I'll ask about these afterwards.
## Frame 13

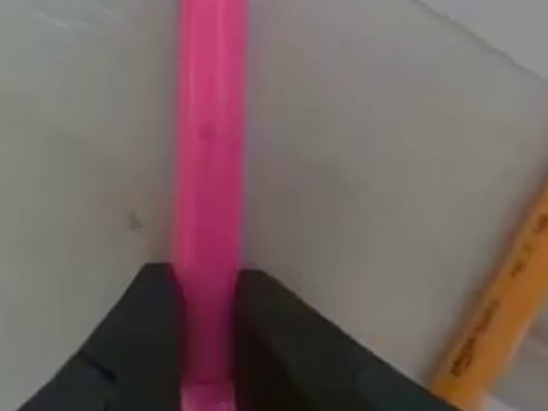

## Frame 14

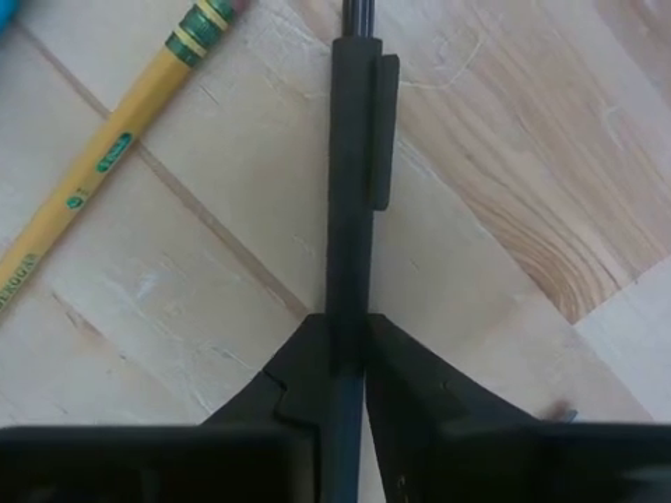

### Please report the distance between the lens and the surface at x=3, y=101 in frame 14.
98 millimeters

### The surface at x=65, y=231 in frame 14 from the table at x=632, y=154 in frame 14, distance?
134 millimeters

